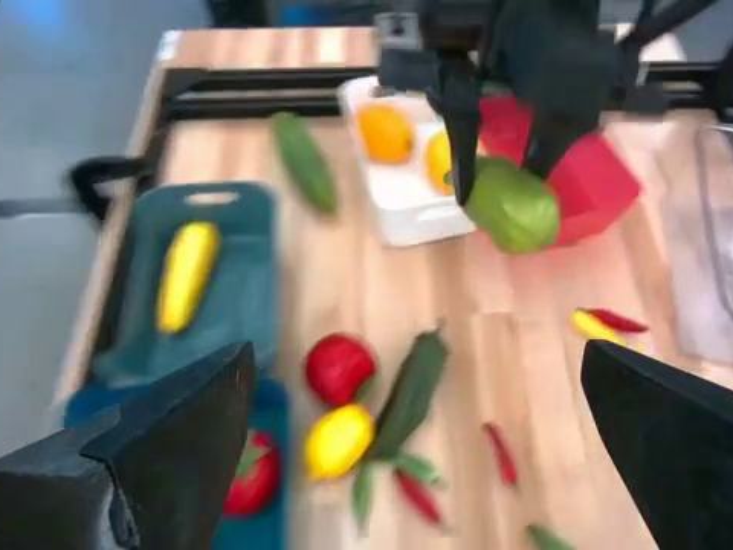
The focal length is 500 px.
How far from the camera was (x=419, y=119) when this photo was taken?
63.8cm

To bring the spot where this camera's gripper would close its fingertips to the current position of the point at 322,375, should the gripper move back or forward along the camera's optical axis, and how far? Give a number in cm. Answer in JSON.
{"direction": "forward", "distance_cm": 31.1}

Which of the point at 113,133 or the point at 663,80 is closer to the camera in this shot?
the point at 663,80

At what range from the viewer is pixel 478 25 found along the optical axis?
29.0 centimetres

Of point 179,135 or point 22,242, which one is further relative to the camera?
point 22,242

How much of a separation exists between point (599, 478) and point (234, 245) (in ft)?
1.411

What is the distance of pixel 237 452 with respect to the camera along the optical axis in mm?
97

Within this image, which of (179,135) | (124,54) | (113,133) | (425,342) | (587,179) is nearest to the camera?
(425,342)

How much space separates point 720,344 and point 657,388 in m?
0.515

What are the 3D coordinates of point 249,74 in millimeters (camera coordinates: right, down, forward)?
(-161, -276, 684)

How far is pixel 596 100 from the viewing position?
0.255 metres

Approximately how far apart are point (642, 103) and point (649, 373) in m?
0.276

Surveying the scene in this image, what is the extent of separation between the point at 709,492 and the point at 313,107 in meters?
0.649

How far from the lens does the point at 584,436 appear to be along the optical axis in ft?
1.467

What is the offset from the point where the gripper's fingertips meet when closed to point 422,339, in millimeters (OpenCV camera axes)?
(41, 41, 356)

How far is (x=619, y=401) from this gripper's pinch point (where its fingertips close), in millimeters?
40

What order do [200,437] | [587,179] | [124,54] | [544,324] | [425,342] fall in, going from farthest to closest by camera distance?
[124,54], [587,179], [544,324], [425,342], [200,437]

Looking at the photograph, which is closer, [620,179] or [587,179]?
[620,179]

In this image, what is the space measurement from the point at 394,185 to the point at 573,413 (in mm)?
316

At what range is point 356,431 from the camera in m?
0.413

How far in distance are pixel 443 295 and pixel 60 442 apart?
0.475 m

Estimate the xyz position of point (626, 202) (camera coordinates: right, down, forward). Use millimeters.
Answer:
(270, -75, 507)

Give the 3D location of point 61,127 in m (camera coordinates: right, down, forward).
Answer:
(-1.133, -0.548, 1.848)

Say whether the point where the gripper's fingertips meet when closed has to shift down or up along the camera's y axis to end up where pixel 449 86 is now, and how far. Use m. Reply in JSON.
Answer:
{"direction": "up", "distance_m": 0.133}

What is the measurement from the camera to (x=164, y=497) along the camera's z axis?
7.1 cm

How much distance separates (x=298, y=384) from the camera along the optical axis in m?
0.476

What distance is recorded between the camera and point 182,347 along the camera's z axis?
0.493 m
